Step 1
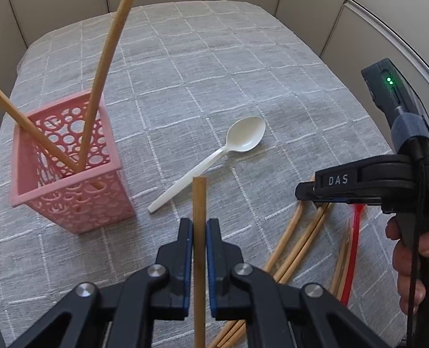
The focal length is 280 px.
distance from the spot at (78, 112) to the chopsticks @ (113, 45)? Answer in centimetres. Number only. 6.3
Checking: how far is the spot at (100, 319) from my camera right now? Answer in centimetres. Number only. 5.4
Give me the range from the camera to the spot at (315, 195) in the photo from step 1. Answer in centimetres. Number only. 19.7
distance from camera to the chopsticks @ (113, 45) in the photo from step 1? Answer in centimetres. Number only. 11.7
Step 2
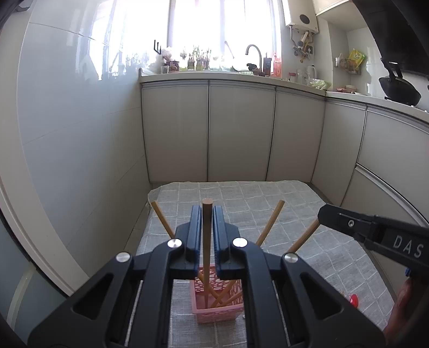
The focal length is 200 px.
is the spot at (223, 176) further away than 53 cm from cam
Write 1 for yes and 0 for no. 1
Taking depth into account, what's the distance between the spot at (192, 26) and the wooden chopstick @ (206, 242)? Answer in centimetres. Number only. 173.7
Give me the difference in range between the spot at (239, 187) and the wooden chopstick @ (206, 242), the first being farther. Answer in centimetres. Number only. 48.2
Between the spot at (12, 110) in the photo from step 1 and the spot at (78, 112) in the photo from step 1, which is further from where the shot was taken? spot at (78, 112) in the photo from step 1
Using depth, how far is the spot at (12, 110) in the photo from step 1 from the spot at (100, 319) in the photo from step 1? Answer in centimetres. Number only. 15.2
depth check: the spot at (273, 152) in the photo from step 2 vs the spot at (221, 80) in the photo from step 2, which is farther spot at (273, 152) in the photo from step 2
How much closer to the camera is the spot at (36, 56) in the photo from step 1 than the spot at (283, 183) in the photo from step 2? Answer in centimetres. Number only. 31.0
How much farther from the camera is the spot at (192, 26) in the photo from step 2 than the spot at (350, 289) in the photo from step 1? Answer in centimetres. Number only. 89.7
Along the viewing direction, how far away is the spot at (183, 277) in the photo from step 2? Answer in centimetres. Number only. 6.1
